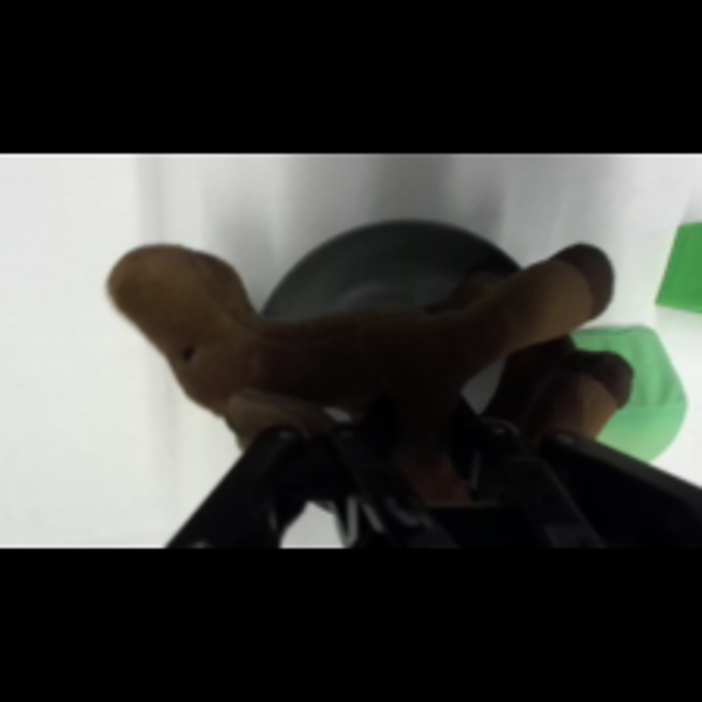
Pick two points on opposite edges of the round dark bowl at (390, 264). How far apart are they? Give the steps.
True span ≈ 12.1 cm
Edge pixels: (286, 274), (508, 257)
Apparent span = √((508 − 286)² + (274 − 257)²) = 223 px
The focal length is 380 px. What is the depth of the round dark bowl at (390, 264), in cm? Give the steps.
Depth = focal length × true span ÷ apparent span = 380 × 12.1 ÷ 223 = 20.6 cm
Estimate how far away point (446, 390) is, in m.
0.131
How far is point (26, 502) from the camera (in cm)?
27.8
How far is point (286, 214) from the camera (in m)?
0.252
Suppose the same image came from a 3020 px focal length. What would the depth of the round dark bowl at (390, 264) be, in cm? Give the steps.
Depth = focal length × true span ÷ apparent span = 3020 × 12.1 ÷ 223 = 163.9 cm
